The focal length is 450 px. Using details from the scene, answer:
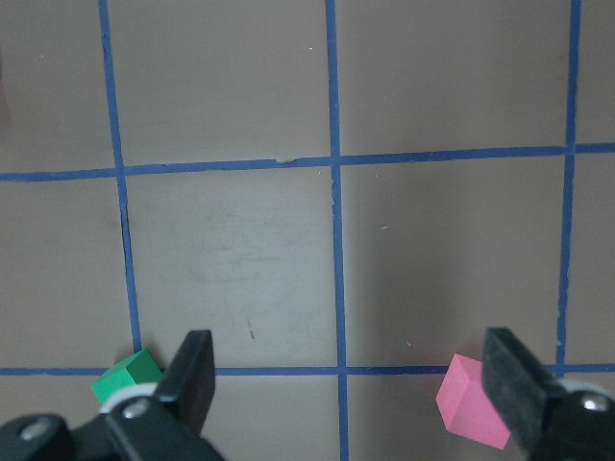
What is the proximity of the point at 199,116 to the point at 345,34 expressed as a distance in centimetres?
17.4

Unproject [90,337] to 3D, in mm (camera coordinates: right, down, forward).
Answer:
(-265, 128, 529)

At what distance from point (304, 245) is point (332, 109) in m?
0.147

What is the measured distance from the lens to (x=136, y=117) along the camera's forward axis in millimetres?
484

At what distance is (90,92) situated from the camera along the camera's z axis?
48.3 cm

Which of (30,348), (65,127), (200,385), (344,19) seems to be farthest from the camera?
(30,348)

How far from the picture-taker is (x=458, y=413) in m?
0.447

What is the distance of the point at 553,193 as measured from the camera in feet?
1.521

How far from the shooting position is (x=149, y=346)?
20.70 inches

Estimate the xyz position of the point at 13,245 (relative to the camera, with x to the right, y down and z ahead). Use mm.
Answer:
(-349, 19, 518)

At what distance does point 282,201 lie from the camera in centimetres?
48.7

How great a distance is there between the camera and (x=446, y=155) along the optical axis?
18.34 inches

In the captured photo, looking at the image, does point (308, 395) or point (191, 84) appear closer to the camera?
point (191, 84)

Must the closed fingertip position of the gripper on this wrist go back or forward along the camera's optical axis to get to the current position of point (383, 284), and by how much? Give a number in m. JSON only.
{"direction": "forward", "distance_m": 0.334}

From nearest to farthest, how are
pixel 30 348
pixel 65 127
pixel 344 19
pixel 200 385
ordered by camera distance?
pixel 200 385
pixel 344 19
pixel 65 127
pixel 30 348

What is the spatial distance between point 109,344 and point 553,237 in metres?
0.513

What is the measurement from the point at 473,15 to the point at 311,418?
0.468 m

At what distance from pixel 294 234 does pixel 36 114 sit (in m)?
0.312

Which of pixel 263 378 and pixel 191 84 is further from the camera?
pixel 263 378

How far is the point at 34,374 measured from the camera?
21.36 inches

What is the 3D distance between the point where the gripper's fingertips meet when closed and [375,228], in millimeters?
331

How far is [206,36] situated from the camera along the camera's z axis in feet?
1.526

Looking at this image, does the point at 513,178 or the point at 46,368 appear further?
the point at 46,368

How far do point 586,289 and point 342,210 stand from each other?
0.273 metres

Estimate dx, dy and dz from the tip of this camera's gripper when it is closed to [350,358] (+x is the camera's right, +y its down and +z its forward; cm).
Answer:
(2.8, 10.8, 35.0)

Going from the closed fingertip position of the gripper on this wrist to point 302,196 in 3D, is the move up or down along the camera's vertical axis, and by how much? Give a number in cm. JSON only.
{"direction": "up", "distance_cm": 7.4}

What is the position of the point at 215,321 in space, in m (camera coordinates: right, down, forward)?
(-0.114, 0.106, 0.515)
